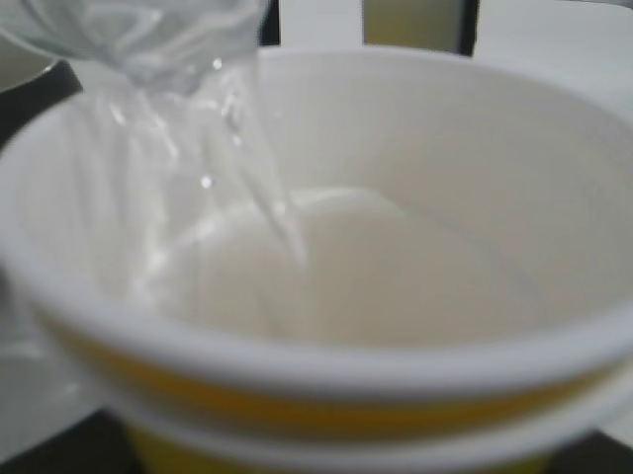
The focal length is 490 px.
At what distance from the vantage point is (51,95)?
21.2cm

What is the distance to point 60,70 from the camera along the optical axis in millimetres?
218

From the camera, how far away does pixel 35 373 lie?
0.616 ft

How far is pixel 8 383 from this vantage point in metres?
0.185

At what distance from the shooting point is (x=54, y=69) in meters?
0.214

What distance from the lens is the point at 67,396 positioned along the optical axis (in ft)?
0.589

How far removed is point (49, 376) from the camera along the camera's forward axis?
186mm

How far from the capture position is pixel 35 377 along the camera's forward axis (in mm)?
186

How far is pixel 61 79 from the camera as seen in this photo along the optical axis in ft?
0.714
